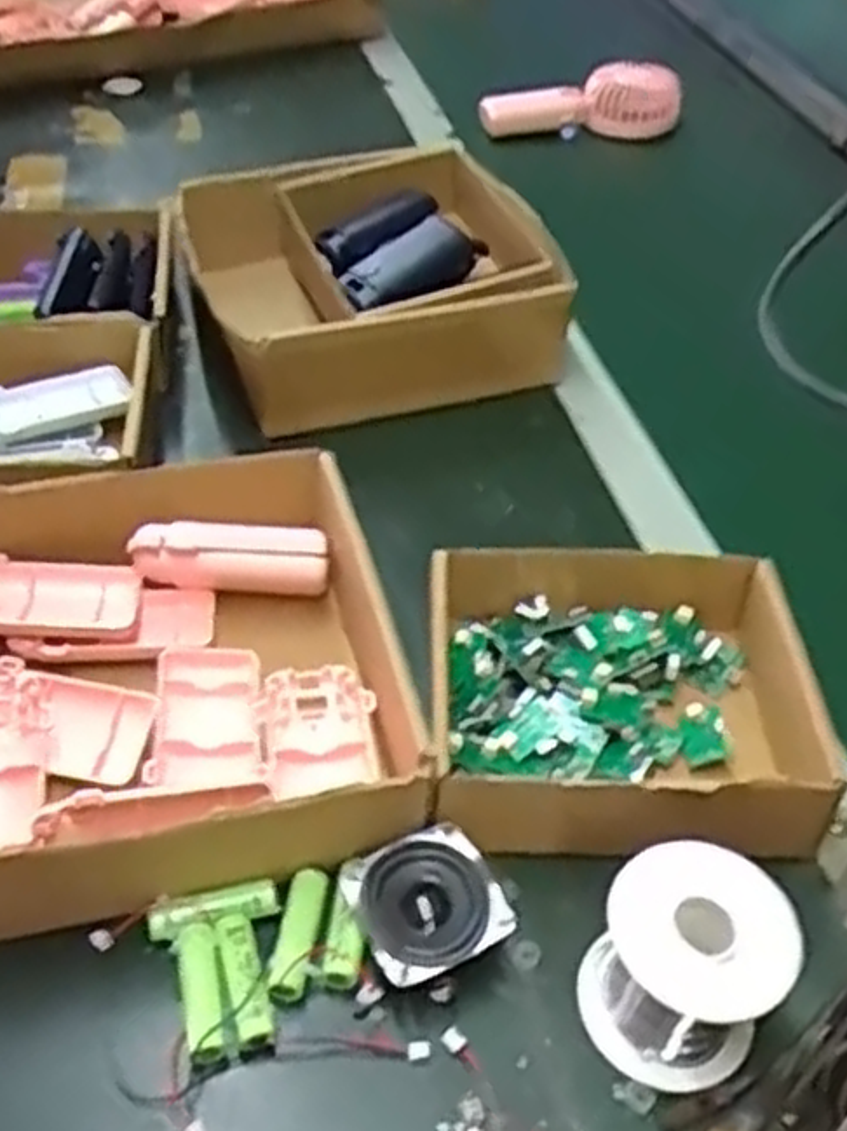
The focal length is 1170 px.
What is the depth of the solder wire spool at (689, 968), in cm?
42.8
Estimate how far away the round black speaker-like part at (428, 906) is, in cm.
46.7
